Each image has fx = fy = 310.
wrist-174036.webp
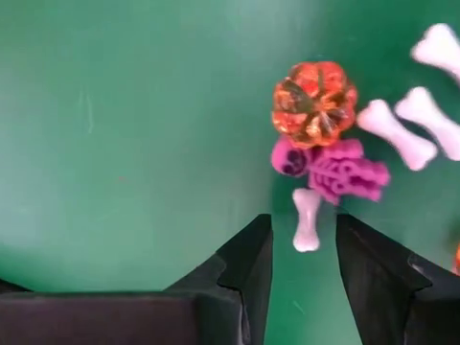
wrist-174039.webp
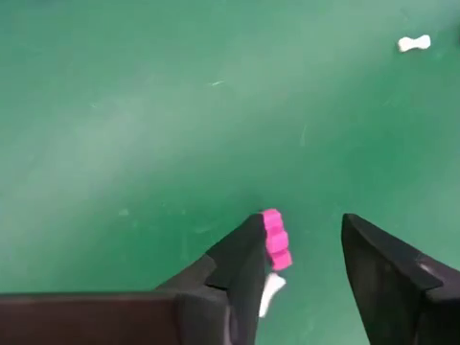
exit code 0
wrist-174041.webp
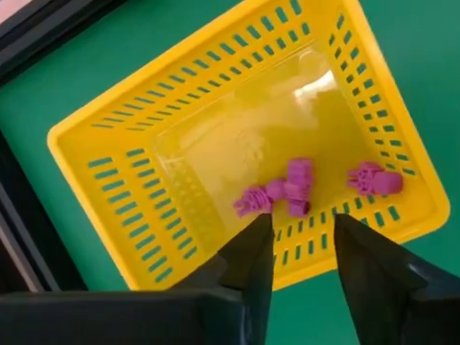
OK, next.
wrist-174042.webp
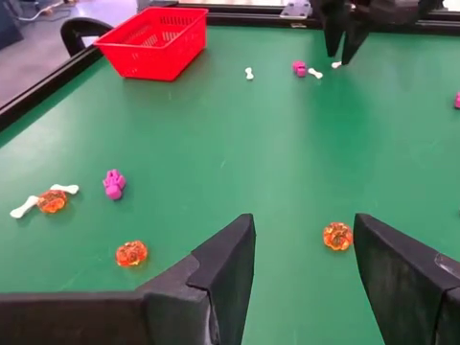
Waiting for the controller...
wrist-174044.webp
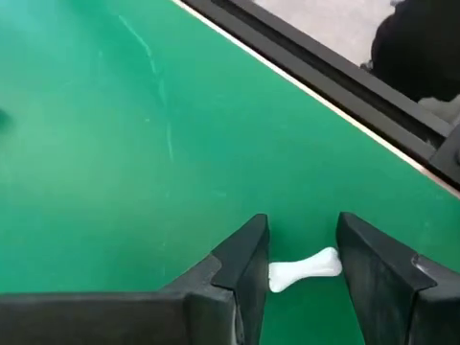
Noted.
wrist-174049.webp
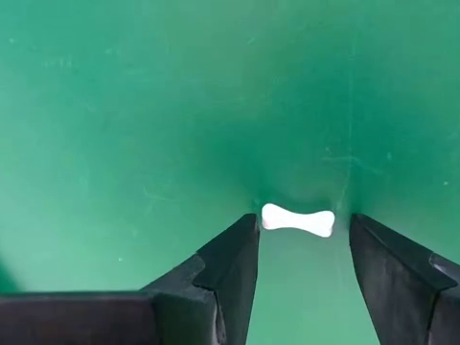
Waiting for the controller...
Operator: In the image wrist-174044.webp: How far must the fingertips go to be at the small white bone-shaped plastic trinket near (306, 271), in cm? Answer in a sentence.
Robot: The straight-line distance between the gripper tips and the small white bone-shaped plastic trinket near (306, 271) is 1.5 cm.
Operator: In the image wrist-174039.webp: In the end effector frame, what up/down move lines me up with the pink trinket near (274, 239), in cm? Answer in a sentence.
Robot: Seen from the wrist camera, the pink trinket near (274, 239) sits off the gripper axis vertically, at 3.8 cm down.
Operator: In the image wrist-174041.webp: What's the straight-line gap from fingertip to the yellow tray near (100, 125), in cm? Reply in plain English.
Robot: Straight-line range from the fingertips to the yellow tray near (100, 125): 10.7 cm.
